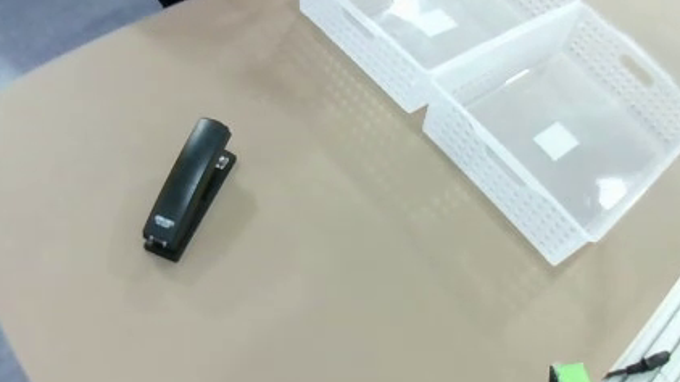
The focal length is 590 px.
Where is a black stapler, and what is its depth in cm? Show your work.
Pixel: (202, 166)
Opposite edges: (154, 251), (224, 126)
Apparent size = √((224 − 154)² + (251 − 126)²) = 143 px
Real size ≈ 11.9 cm
Depth = focal length × real size ÷ apparent size = 590 × 11.9 ÷ 143 = 49.1 cm
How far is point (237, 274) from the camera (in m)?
0.483
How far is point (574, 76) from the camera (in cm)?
67.3
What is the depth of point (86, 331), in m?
0.439
